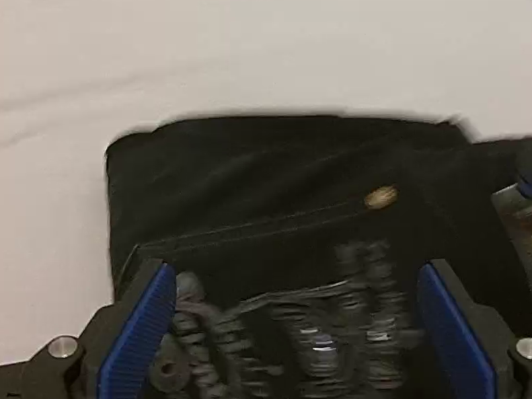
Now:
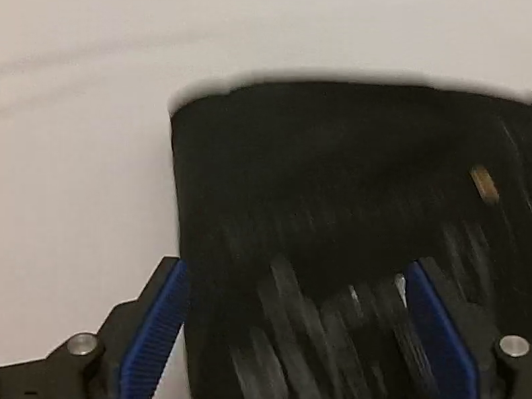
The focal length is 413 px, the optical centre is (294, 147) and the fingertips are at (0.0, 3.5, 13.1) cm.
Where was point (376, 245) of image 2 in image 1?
[285, 264]
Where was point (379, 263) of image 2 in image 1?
[288, 281]
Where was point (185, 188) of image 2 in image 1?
[116, 218]
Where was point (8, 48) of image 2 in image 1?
out of view
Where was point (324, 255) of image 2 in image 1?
[235, 274]
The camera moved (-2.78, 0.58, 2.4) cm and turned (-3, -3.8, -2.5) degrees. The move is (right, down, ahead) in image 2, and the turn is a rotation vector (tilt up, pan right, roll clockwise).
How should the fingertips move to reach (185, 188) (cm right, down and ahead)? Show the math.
Match in image 1: (116, 218)
Lens distortion: too large to triangulate
Estimated depth ≈ 15.7 cm
Right of the camera = (x − centre x) × depth / focal length = (185 − 294) × 15.7 / 413 = -4.1 cm
Down from the camera = (y − centre y) × depth / focal length = (188 − 147) × 15.7 / 413 = 1.6 cm
From the fingertips = (right, down, depth) − fingertips = (-4.1, 1.6, 15.7) − (0.0, 3.5, 13.1) = (-4.1, -1.9, 2.6) cm
Is that point where the fingertips would close? no
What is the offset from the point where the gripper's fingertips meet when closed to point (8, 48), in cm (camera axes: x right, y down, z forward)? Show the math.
Match in image 1: out of view, so can't triangulate
Estimated depth ≈ 23.3 cm
Right of the camera ≈ -20.1 cm
Down from the camera ≈ -7.0 cm
From the fingertips = (right, down, depth) − fingertips = (-20.1, -7.0, 23.3) − (0.0, 3.5, 13.1) = (-20.1, -10.5, 10.2) cm
Is that point where the fingertips would close? no
